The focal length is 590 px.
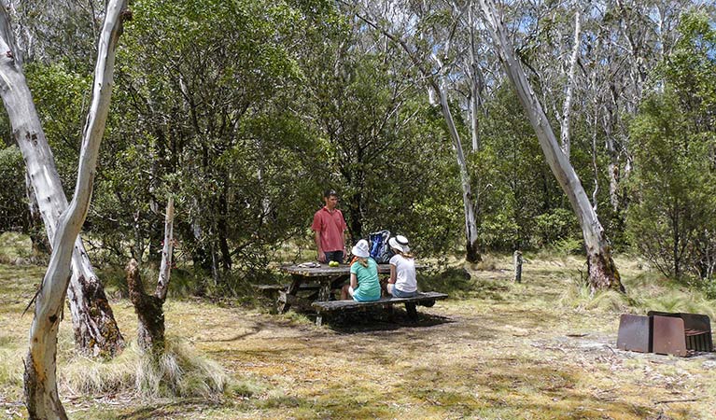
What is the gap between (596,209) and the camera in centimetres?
2323

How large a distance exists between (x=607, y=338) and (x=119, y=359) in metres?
6.03

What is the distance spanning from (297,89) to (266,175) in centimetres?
185

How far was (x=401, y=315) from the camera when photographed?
9648mm

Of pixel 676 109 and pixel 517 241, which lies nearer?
pixel 676 109

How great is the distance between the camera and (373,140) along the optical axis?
1295cm

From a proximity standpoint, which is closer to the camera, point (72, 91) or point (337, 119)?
point (72, 91)

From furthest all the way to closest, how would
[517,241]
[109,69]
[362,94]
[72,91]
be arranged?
[517,241] > [362,94] > [72,91] > [109,69]

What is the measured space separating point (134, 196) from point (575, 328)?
7857 mm

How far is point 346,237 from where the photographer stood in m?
13.1

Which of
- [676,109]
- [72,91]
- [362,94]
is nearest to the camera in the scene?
[72,91]

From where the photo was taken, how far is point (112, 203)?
36.8 feet

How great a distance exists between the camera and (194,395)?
484 centimetres

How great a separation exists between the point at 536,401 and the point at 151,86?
27.4 ft

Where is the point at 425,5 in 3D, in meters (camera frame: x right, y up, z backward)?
(2.08, 6.33, -18.20)

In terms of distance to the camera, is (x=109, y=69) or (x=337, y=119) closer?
(x=109, y=69)

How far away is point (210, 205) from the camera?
10.7m

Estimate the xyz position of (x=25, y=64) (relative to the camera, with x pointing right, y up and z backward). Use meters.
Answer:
(-7.54, 3.29, -13.37)

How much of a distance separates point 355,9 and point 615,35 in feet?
57.7

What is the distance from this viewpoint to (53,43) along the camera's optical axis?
1806 cm

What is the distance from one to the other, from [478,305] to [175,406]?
755cm

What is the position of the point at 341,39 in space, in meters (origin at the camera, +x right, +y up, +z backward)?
(-0.37, 3.70, -12.80)

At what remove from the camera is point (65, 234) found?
3.73m
